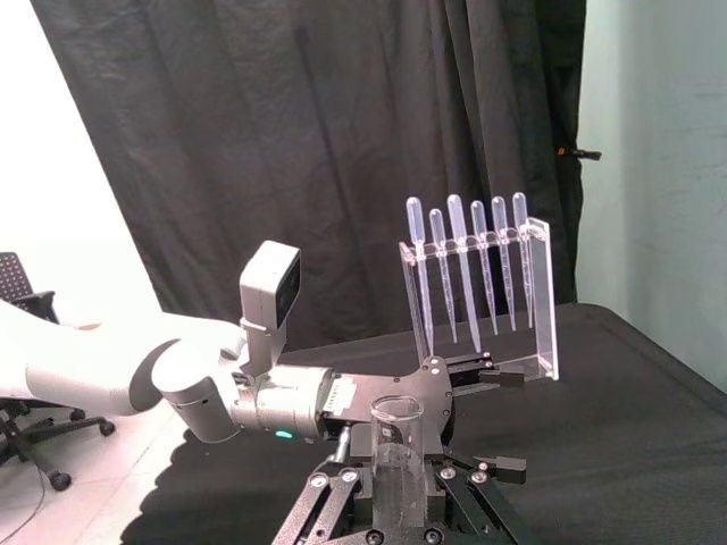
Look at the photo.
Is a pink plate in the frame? no
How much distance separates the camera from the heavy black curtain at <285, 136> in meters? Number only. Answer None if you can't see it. 1.18
